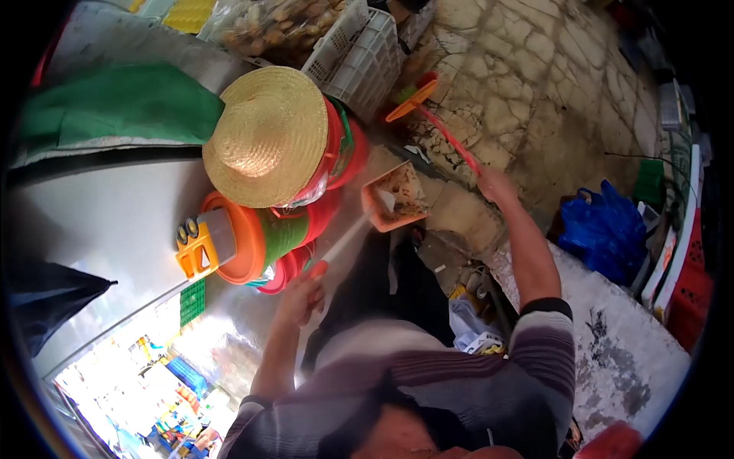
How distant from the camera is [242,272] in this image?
674mm

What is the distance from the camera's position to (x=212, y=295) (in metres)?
1.757

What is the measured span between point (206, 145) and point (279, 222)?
13.26 inches

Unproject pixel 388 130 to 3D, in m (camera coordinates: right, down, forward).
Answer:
(0.135, -0.452, 1.112)

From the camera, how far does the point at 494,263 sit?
98.6cm

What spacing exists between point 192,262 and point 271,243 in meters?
0.273

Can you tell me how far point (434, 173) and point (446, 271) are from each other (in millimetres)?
616

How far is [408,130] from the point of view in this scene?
1.127 m

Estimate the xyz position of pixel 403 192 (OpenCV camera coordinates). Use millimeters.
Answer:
(190, -131, 1042)

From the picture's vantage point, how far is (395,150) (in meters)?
1.081

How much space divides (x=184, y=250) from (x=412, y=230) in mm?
1077

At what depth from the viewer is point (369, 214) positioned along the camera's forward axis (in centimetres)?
89.4

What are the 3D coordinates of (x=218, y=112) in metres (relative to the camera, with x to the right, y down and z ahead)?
(-0.323, -0.244, 0.415)

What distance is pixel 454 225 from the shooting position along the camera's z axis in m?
1.094

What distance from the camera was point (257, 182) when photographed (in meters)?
0.525

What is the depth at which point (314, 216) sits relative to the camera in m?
0.928

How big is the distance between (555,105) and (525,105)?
24.7 centimetres
